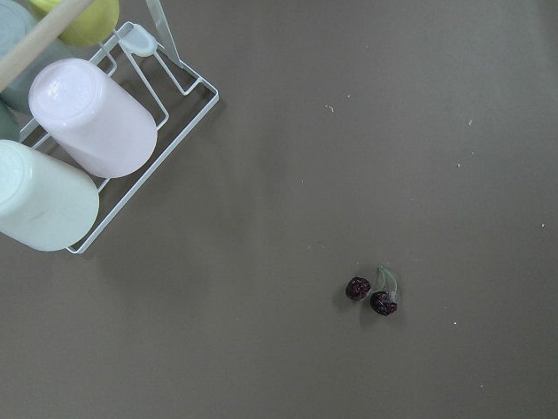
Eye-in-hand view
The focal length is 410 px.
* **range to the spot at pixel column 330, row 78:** 0.48 meters.
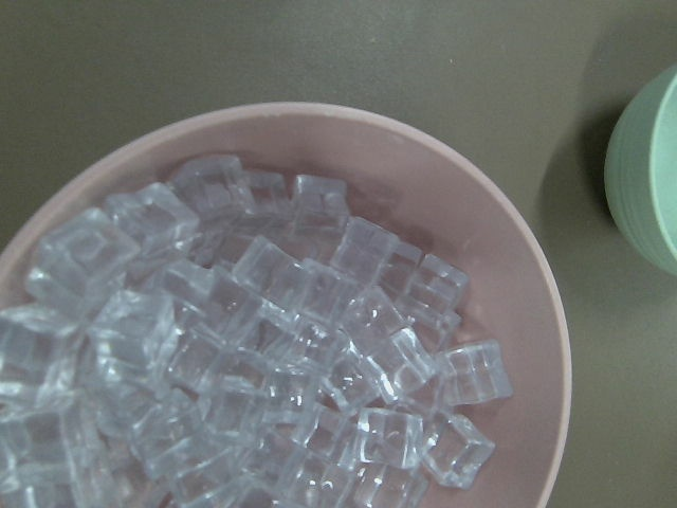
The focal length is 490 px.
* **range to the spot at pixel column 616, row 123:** 0.31 meters.
